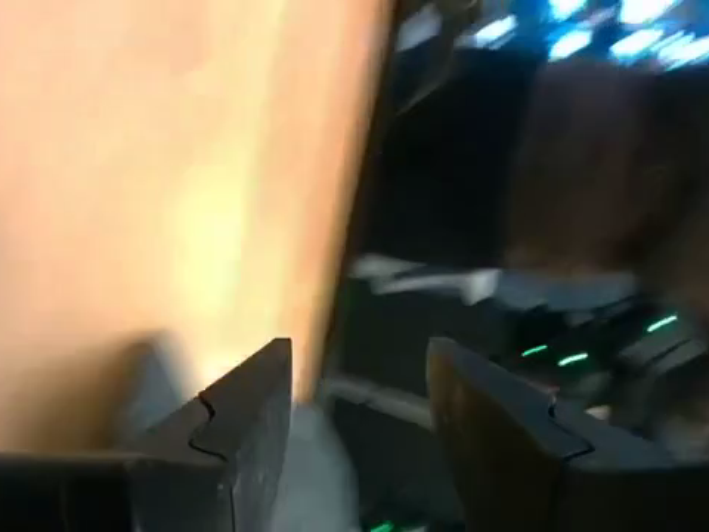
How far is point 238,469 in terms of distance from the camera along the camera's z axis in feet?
0.198

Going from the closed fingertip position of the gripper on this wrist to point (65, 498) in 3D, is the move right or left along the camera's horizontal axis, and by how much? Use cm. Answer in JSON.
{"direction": "left", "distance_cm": 2.3}

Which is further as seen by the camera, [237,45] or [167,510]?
[237,45]

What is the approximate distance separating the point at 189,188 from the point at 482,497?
133mm

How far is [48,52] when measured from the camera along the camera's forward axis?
0.358 feet

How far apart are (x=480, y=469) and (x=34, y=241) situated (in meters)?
0.115

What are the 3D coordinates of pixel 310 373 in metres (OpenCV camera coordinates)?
(-0.027, 0.065, 0.290)

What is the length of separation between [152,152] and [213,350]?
0.288ft

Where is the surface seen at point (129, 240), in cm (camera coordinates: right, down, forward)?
(-7.0, -0.8, 14.3)

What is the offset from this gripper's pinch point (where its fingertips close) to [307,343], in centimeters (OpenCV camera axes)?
(-2.9, 2.5, 17.1)

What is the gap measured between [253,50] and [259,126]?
28mm

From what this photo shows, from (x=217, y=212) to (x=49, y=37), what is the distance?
0.082 meters

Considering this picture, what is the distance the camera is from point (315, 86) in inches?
8.98

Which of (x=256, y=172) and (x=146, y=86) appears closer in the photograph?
(x=146, y=86)

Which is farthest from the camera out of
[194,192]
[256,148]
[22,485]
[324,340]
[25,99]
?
[324,340]

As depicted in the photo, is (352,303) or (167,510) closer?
(167,510)

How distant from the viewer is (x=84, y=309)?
0.437 feet

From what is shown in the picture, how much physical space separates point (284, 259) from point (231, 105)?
8.3 cm

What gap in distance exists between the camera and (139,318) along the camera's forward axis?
0.154m

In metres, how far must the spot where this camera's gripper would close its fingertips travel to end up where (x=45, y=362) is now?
0.088

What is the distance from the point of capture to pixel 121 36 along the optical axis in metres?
0.127

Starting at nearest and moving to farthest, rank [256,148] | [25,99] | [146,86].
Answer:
1. [25,99]
2. [146,86]
3. [256,148]

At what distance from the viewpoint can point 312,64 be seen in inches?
8.71

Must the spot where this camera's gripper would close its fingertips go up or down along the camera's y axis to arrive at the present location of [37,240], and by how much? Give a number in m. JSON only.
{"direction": "up", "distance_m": 0.027}

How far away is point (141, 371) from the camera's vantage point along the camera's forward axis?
15.9 centimetres

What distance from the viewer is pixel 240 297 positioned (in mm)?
206

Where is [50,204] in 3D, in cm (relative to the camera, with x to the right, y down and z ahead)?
(-7.9, -1.6, 11.8)
